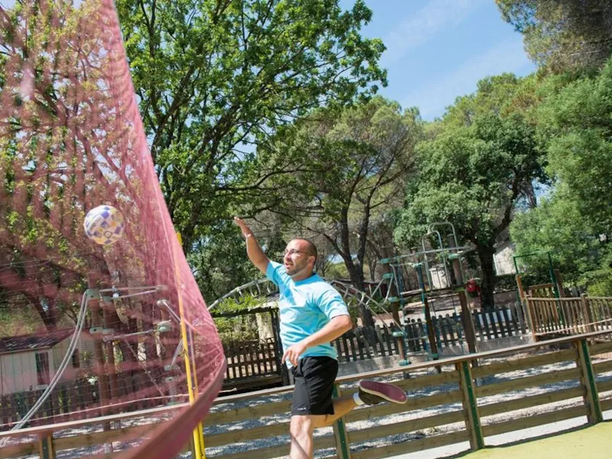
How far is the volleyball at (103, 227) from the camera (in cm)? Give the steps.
Edges: (83, 225), (124, 225)
Actual size ~ 25.6 cm
Apparent size = 124 - 83 = 41 px
Focal length ~ 570 px
Distance from the camera = focal length * actual size / apparent size = 570 * 25.6 / 41 = 355.9 cm
